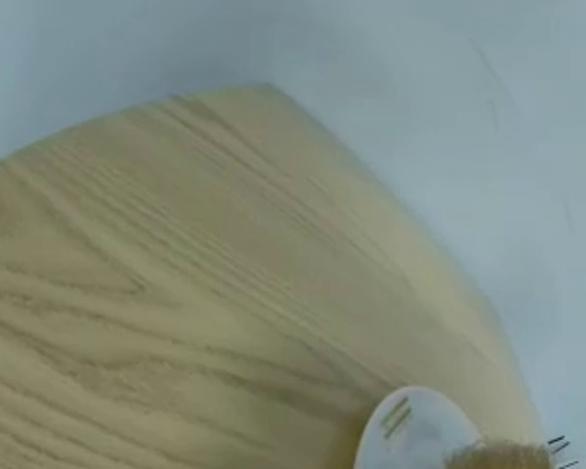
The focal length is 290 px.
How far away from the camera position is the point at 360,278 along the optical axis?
211 mm

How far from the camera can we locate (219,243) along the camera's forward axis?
148 millimetres

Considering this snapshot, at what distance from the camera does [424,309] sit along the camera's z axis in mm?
250

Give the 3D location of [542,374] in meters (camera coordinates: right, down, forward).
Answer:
(0.722, 0.359, 0.598)

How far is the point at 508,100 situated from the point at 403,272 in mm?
333

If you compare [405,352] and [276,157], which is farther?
[276,157]

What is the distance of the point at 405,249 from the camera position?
32.6cm

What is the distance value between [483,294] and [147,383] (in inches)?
24.19

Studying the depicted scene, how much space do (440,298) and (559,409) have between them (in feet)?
3.28

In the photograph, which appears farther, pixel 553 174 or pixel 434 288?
pixel 553 174

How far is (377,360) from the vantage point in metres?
0.16

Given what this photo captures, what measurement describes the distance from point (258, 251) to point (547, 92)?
48.5 cm

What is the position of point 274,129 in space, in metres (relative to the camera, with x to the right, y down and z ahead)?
(-0.020, -0.105, 0.310)

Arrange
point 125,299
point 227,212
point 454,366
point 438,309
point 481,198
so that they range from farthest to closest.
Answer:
point 481,198
point 438,309
point 454,366
point 227,212
point 125,299

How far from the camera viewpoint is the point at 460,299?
35.8 cm

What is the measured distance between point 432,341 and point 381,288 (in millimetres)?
67

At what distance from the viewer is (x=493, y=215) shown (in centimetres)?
45.9

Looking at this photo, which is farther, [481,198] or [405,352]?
[481,198]

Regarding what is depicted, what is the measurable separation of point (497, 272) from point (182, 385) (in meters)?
0.60

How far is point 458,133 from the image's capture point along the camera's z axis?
1.371 ft

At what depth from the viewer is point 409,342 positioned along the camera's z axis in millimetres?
192

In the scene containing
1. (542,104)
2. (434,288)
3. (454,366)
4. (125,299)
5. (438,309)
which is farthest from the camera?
(542,104)

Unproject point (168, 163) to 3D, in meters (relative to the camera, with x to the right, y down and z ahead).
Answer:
(-0.068, -0.041, 0.169)
